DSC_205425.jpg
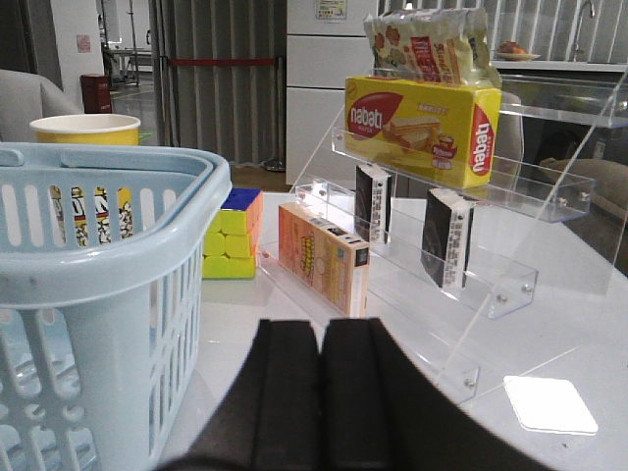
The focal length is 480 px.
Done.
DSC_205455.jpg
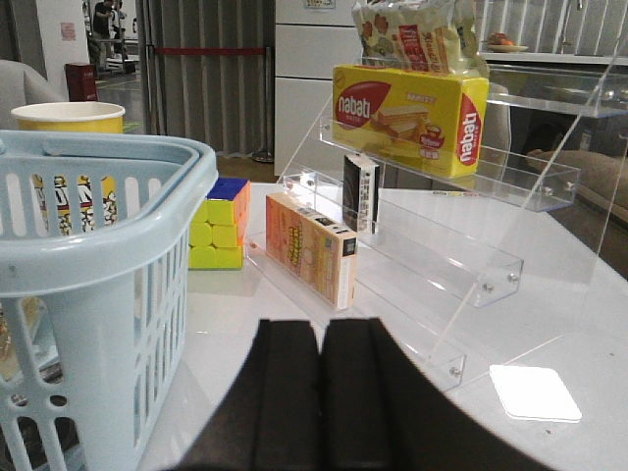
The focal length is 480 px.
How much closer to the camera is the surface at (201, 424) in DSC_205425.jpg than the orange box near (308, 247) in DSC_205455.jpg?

15.1 centimetres

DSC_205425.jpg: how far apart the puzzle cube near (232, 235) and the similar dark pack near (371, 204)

Approx. 17.2 centimetres

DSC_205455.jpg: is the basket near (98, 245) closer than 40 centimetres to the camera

Yes

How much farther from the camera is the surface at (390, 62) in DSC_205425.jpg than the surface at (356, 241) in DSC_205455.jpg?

8.4 centimetres

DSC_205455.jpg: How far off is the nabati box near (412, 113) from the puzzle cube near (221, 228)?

Approx. 24.7 centimetres

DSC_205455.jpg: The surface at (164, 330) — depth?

Approx. 33.0 centimetres

